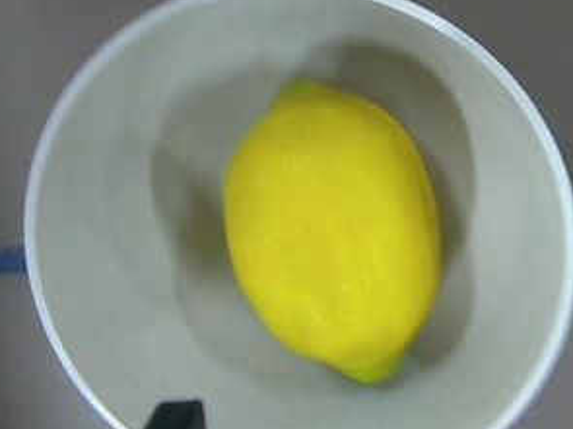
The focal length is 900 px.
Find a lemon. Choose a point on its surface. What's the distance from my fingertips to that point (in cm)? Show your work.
Where the fingertips would meet: pixel (474, 418), depth ~ 16.0 cm
Lemon: pixel (329, 195), depth ~ 25.4 cm
Forward = object depth - fingertip depth = 25.4 - 16.0 = 9.4 cm
Right of the fingertips ~ -3.4 cm
Down from the fingertips ~ -2.9 cm
Straight-line distance = sqrt(forward**2 + right**2 + down**2) = sqrt(9.4**2 + (-3.4)**2 + (-2.9)**2) = 10.4 cm
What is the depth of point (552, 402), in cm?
32.1
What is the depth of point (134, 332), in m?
0.28
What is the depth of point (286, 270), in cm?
25.9
